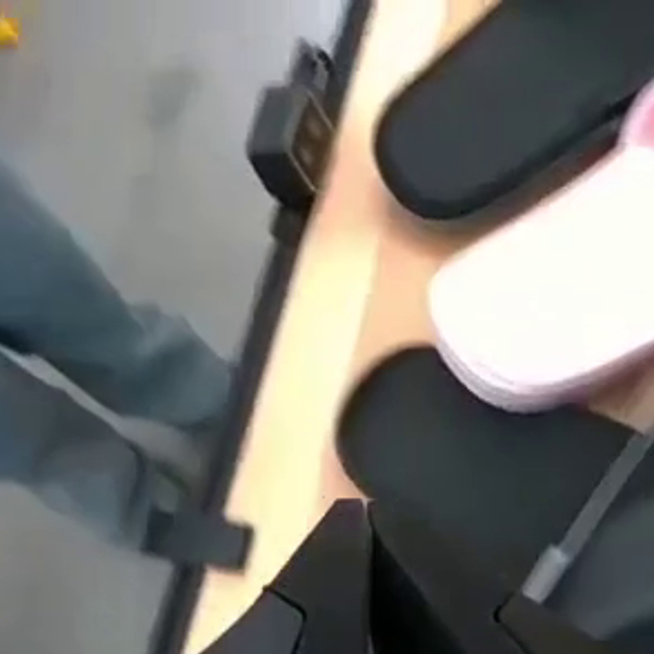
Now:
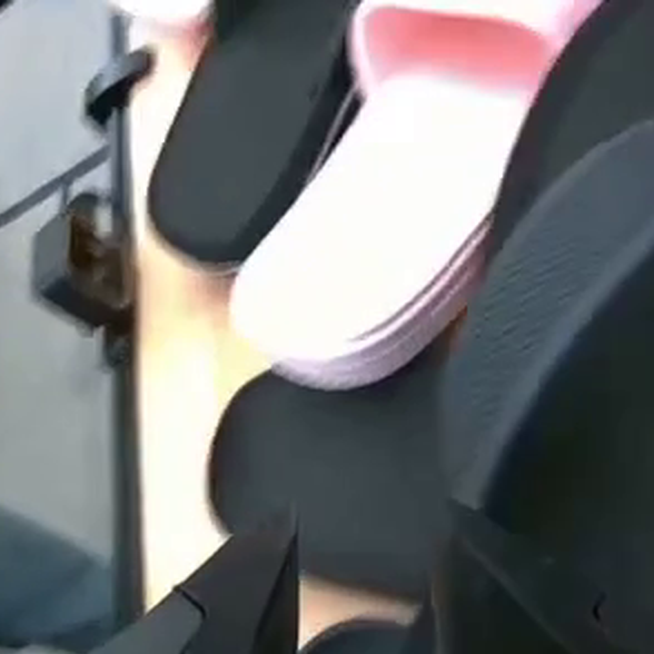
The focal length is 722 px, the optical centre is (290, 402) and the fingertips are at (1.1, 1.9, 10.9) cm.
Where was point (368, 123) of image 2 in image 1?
[610, 178]
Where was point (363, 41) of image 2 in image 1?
[648, 107]
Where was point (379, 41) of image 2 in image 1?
out of view
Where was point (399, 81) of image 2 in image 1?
[653, 152]
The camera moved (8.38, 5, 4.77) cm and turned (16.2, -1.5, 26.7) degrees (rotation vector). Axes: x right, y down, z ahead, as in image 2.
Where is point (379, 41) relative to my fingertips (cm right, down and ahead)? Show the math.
Same point in image 1: out of view, so can't triangulate
Depth by eye ~ 28.8 cm
Right of the camera = (x - centre x) * depth / focal length = (379 - 290) * 28.8 / 722 = 3.6 cm
Down from the camera = (y - centre y) * depth / focal length = (41 - 402) * 28.8 / 722 = -14.4 cm
From the fingertips = (right, down, depth) - fingertips = (3.6, -14.4, 28.8) - (1.1, 1.9, 10.9) = (2.5, -16.3, 17.9) cm
Would closing now pinch that exact spot? no
